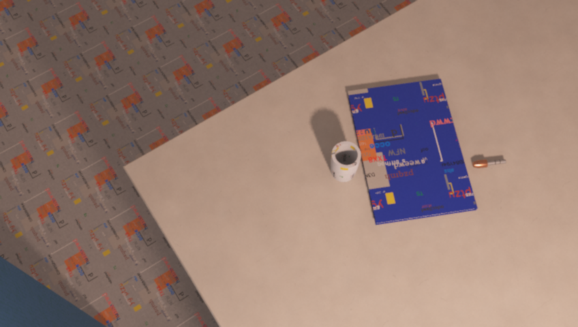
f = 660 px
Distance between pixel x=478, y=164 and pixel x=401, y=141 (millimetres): 121
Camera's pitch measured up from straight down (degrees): 23
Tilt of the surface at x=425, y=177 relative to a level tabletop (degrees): 0
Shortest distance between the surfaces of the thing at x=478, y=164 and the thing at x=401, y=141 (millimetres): 13
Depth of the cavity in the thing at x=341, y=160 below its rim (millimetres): 59
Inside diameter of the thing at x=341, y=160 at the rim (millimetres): 33
